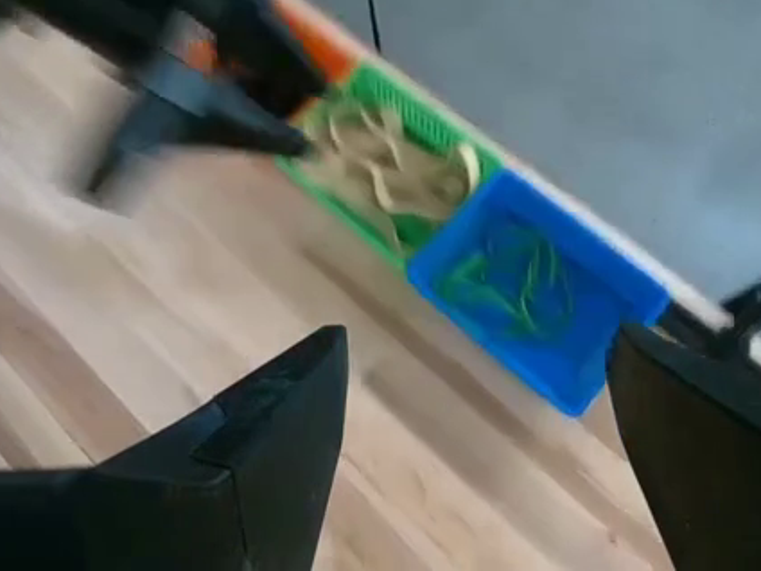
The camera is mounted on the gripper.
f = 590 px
Vertical direction in the photo, the blue basket at pixel column 594, row 293 to the green basket at pixel column 368, row 87: up.
Horizontal side of the blue basket at pixel column 594, row 293 where the fingertips appear: left
to line up with the gripper, the green basket at pixel column 368, row 87 should go in the frame to the right.
